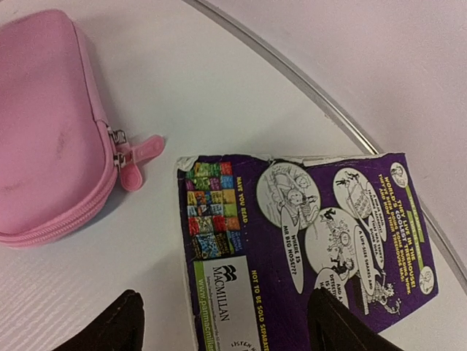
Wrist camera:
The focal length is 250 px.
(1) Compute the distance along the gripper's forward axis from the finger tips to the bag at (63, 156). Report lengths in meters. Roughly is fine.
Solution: 0.04m along the approach axis.
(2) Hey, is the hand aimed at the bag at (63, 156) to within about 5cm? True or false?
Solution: False
